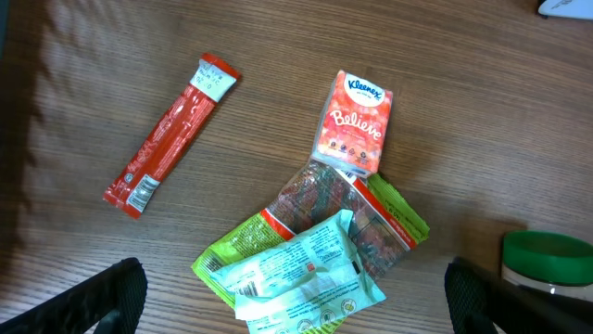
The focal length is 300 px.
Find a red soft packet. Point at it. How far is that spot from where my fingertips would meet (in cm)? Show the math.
Where the fingertips would meet: pixel (293, 274), depth: about 9.5 cm
Red soft packet: pixel (128, 193), depth: about 25.2 cm
Forward = object depth - fingertip depth = 25.2 - 9.5 = 15.7 cm
Right of the fingertips: about -14.1 cm
Down from the fingertips: about -1.2 cm
Straight-line distance = sqrt(forward^2 + right^2 + down^2) = sqrt(15.7^2 + (-14.1)^2 + (-1.2)^2) = 21.1 cm
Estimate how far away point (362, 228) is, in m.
0.260
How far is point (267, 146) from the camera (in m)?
0.269
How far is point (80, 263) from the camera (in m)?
0.261
